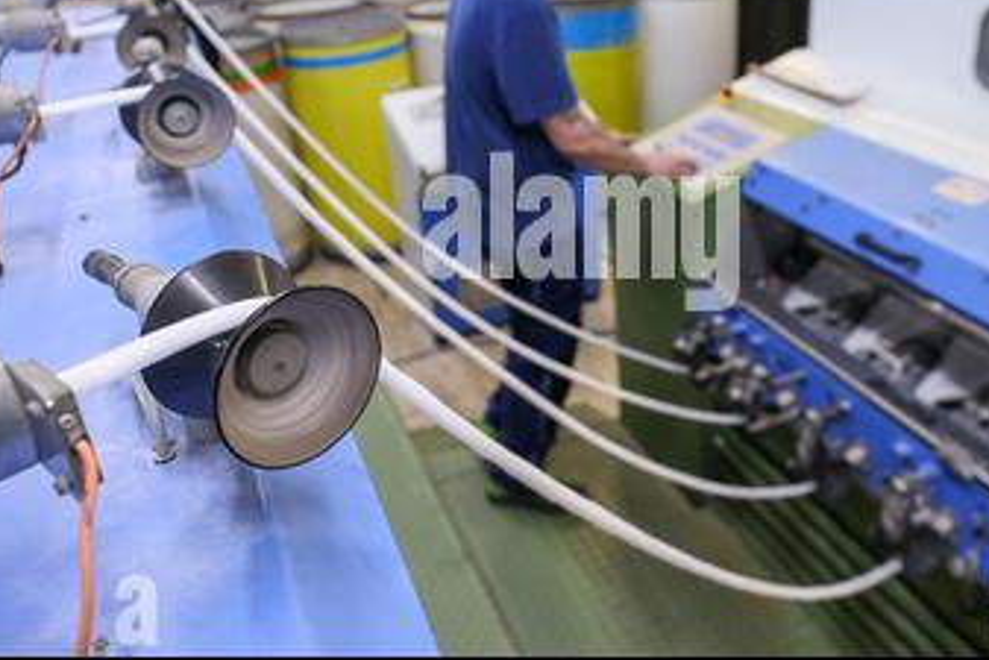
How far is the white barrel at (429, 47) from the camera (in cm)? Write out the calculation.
Edges: (429, 0), (422, 85)
Actual span ≈ 31.1 cm
Span in the image = √((429 - 422)² + (85 - 0)²) = 85 px
Focal length ≈ 870 px
Distance from the camera = focal length × actual span / span in the image = 870 × 31.1 / 85 = 318.3 cm
